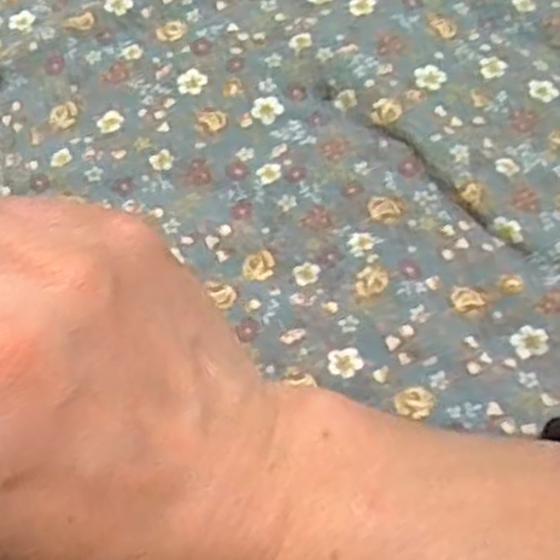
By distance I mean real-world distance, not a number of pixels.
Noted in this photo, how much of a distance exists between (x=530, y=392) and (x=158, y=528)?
170mm

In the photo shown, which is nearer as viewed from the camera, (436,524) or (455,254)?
(436,524)

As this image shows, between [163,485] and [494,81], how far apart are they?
9.22 inches

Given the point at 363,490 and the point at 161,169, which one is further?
the point at 161,169

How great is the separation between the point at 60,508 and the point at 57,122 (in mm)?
224

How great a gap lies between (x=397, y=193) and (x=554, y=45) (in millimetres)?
101

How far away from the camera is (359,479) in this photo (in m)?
0.200

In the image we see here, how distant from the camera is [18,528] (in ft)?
0.551

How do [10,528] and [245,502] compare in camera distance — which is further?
[245,502]

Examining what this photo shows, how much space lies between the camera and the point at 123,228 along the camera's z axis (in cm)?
19.1

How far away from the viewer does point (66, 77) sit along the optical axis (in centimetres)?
36.4

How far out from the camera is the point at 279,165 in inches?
13.34

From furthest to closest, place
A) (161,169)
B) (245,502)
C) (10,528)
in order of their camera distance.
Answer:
(161,169) > (245,502) > (10,528)

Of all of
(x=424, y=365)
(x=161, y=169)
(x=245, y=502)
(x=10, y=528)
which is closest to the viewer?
(x=10, y=528)

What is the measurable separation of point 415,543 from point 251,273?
5.93 inches

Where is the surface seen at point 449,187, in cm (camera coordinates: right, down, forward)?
(6.4, -3.5, 33.0)

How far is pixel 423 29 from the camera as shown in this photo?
352 mm

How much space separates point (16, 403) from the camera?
0.165 meters

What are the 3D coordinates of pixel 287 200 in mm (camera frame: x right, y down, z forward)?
(3, -31, 335)

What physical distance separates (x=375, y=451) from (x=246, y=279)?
0.440ft

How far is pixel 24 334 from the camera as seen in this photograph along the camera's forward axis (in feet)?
0.548

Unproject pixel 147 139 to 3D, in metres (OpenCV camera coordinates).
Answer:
(-0.054, -0.058, 0.348)

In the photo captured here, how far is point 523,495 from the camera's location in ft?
0.675
